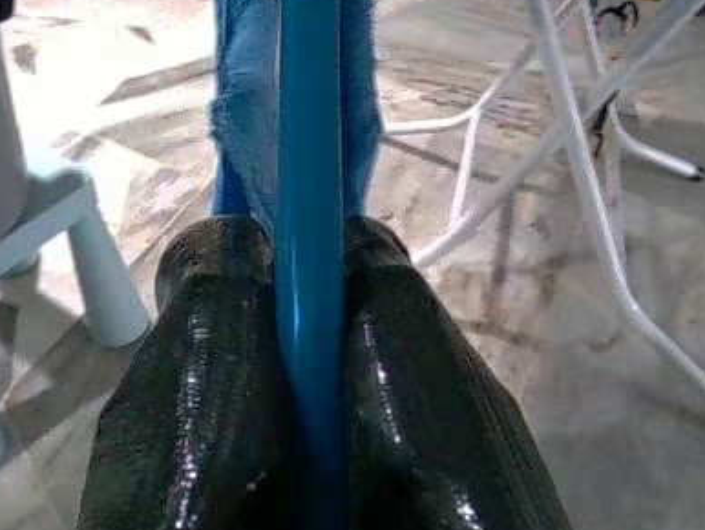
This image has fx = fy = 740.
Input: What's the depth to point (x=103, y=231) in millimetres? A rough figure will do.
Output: 939 mm
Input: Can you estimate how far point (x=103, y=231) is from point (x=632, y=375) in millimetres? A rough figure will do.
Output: 734 mm
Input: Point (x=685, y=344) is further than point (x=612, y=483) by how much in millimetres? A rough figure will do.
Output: 164 mm
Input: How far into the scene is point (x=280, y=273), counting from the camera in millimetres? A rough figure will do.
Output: 68 mm
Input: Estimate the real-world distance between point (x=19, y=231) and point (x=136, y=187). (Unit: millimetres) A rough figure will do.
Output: 478 mm
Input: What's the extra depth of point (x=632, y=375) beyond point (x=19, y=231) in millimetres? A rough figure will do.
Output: 234 mm
